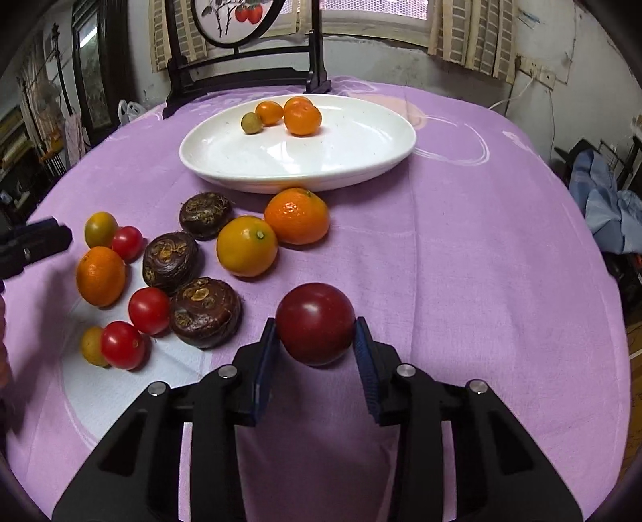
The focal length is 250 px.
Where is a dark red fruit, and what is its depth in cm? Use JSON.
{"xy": [315, 316], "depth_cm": 10.0}
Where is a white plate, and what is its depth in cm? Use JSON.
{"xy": [362, 138], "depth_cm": 25.9}
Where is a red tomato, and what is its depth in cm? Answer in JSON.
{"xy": [148, 308], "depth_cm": 11.5}
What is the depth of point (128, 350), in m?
0.102
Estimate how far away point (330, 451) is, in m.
0.091
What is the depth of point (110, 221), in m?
0.165
